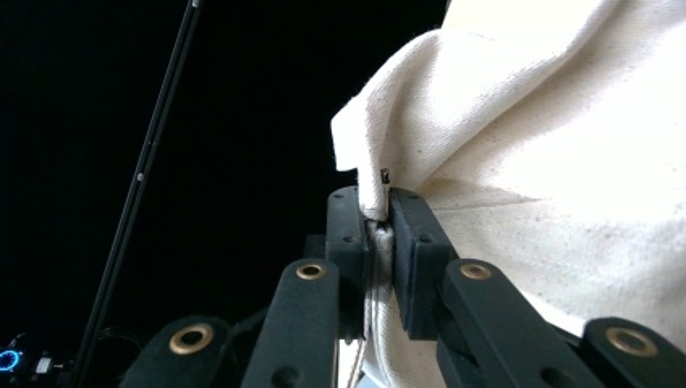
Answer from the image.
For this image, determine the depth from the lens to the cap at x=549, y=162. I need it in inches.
Maybe 6.3 in.
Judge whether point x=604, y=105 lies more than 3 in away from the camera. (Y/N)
Y.
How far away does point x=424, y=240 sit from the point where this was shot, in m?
0.080 m from the camera.
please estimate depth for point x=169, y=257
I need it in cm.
I'd say 109.8 cm.
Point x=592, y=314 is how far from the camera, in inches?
It's 6.3 in away.
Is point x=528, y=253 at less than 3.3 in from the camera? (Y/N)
N.
